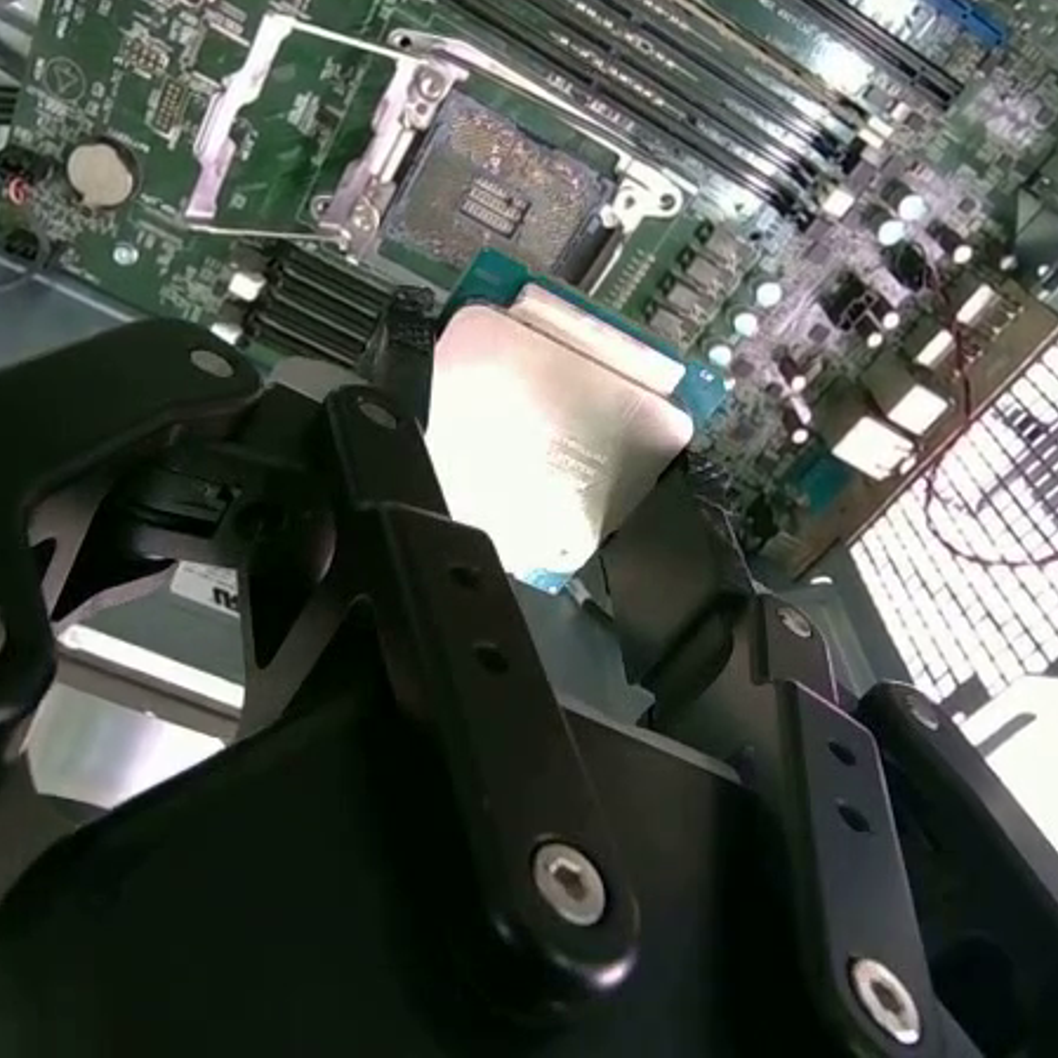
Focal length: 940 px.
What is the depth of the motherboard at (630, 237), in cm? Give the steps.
Actual size ≈ 32.7 cm
Endpoints: (1, 237), (1012, 237)
Apparent size = 1012 - 1 = 1011 px
Distance = focal length * actual size / apparent size = 940 * 32.7 / 1011 = 30.4 cm
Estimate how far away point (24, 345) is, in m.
0.280
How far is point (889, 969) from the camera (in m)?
0.068
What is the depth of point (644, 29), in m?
0.266
